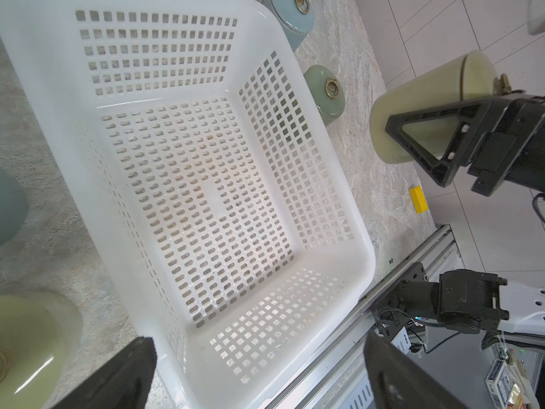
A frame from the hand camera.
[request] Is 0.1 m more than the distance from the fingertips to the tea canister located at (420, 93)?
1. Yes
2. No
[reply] 2.
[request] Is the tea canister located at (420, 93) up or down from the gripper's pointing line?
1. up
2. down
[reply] 1.
